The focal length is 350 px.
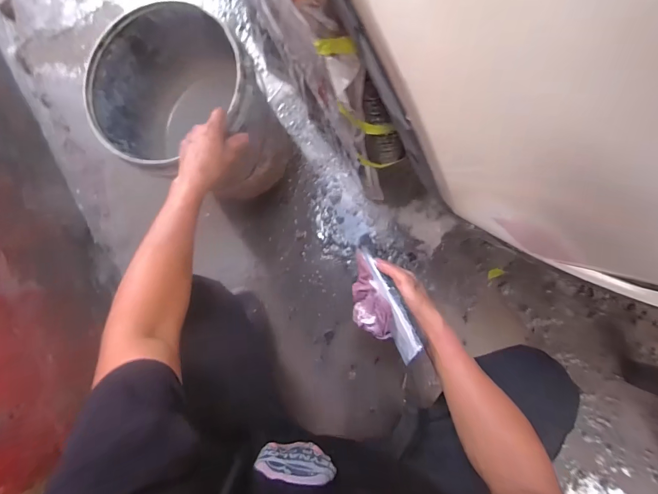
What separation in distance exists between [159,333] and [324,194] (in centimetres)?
59.2

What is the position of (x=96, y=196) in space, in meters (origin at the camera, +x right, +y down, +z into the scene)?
(-0.670, -0.145, 1.006)

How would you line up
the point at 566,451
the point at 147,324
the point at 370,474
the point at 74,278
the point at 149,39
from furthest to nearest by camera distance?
the point at 74,278 → the point at 566,451 → the point at 149,39 → the point at 370,474 → the point at 147,324

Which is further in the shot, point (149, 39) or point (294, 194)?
point (294, 194)

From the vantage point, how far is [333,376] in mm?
884

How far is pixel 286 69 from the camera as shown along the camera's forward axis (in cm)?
91.2

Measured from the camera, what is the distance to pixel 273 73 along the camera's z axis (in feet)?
3.081

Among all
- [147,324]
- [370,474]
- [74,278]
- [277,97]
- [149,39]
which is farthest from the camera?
[74,278]

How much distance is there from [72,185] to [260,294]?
100.4 centimetres

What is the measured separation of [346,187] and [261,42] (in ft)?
1.442

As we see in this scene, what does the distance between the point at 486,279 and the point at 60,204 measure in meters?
1.439

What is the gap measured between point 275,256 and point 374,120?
1.753ft

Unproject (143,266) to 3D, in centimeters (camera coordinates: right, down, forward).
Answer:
(-22.9, 2.4, 43.3)

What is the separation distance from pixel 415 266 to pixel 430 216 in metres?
0.127

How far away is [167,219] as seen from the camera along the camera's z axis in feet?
1.551

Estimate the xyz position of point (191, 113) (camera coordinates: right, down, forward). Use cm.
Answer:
(-33.2, -32.2, 84.3)

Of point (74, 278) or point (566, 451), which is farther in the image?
point (74, 278)

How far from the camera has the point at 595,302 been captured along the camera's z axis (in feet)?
2.622

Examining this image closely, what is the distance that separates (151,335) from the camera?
40.0cm

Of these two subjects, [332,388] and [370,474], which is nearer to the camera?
[370,474]

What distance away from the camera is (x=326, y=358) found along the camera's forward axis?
892 millimetres

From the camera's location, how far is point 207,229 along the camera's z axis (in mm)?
944

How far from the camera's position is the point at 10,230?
1066 mm
